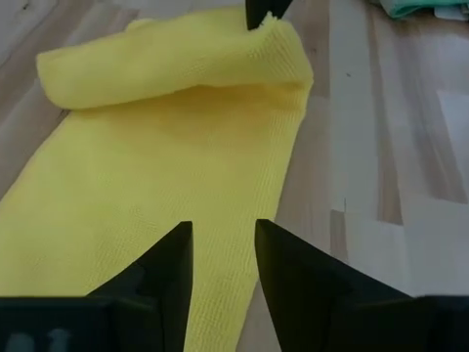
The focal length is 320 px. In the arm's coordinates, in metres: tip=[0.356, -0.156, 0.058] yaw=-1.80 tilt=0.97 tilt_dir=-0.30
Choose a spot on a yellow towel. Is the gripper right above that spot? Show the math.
Yellow towel: pixel (195, 171)
Where the gripper would land: (201, 289)
Offset right in the image ≈ -0.003 m
Offset up in the image ≈ 0.073 m
Image right, in the arm's axes = (cos(yaw), sin(yaw)) = (cos(-1.80), sin(-1.80)) = (-0.227, -0.974)
Image up, in the arm's axes = (-sin(yaw), cos(yaw)) = (0.974, -0.227)
Move = offset right × image right + offset up × image up = -0.003 × (-0.227, -0.974) + 0.073 × (0.974, -0.227) = (0.072, -0.014) m
Goal = tip + move = (0.356, -0.156) + (0.072, -0.014) = (0.428, -0.170) m
Length of the move = √(0.072² + (-0.014)²) = 0.073 m
Lined up (within 0.02 m)? 0.073 ≥ 0.02, so no
